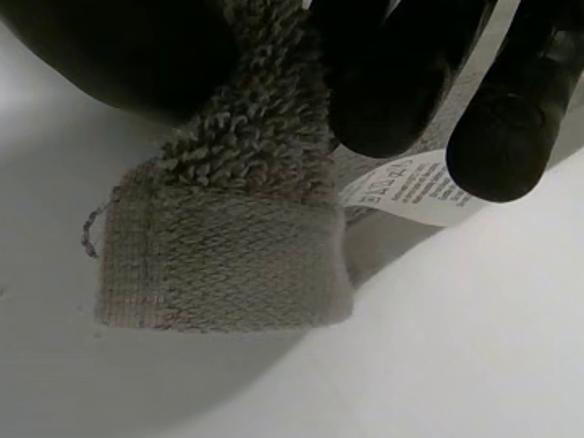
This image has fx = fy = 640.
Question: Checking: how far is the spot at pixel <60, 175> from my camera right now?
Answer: 169 millimetres

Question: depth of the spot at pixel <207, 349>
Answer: 173 millimetres

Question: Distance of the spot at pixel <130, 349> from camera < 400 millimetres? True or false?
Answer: true

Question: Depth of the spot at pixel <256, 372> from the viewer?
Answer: 179 millimetres

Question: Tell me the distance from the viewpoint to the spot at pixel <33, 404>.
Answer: 144 millimetres

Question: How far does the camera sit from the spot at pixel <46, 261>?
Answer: 158 millimetres

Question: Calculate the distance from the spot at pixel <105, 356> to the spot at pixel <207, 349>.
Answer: 28 millimetres

